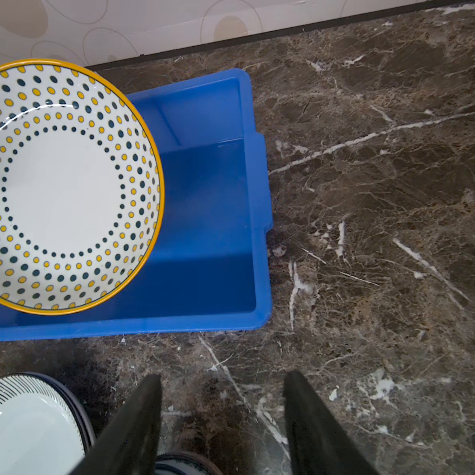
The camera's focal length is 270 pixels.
### gripper to the black-striped plate at (21, 426) move?? left right up down fwd back
0.236 m left, 0.242 m down, 0.125 m forward

### Of the dotted plate at (47, 226) and the marble, which do my fingertips lie closer to?
the dotted plate

### right of the claw: the plastic bin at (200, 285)? (yes/no)
no

### Along the gripper's pointing direction, how far is the fingertip plane from the plastic bin?
approximately 0.197 m

